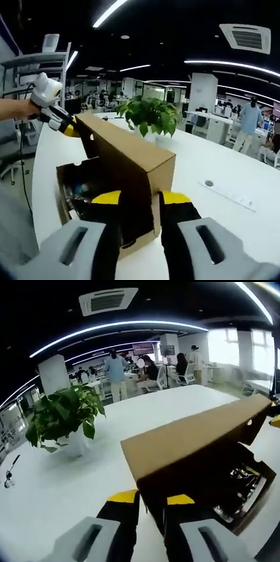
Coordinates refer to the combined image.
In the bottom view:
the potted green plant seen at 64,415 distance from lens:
325 mm
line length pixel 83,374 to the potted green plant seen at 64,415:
5212 mm
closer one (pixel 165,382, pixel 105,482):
pixel 105,482
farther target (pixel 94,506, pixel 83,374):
pixel 83,374
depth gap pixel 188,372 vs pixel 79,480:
2351 mm
